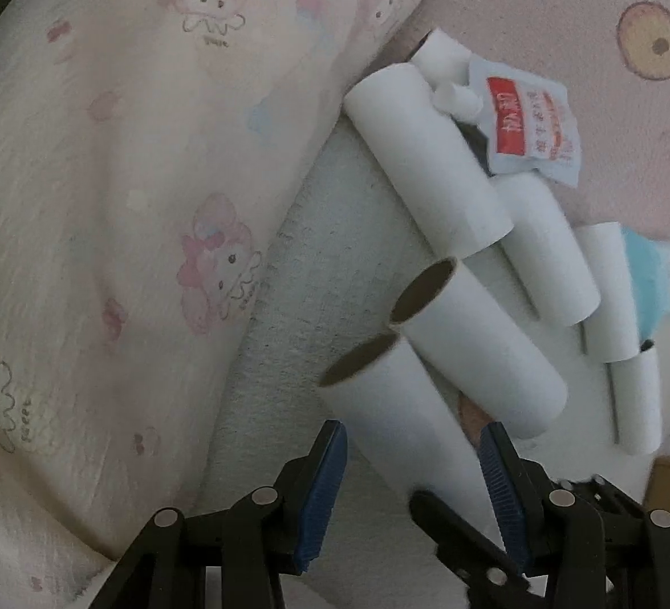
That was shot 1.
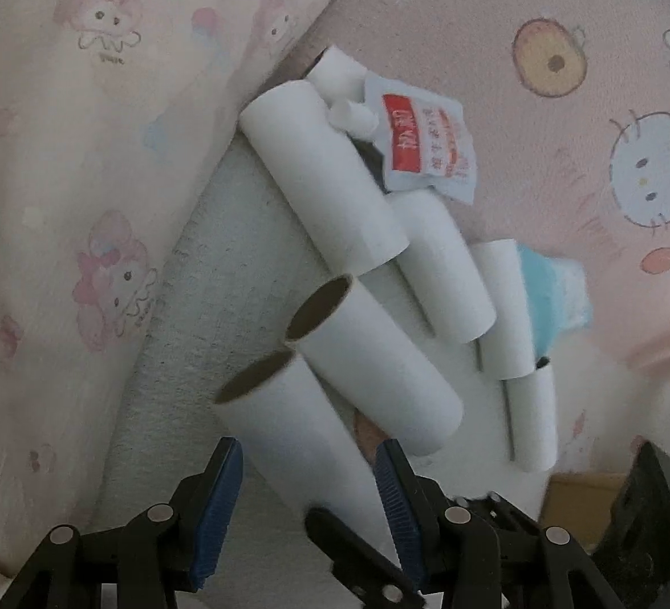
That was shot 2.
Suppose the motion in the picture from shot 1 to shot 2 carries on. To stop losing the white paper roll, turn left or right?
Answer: left
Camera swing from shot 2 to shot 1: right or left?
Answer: left
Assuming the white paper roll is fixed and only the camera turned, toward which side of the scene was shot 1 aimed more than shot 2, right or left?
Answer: left
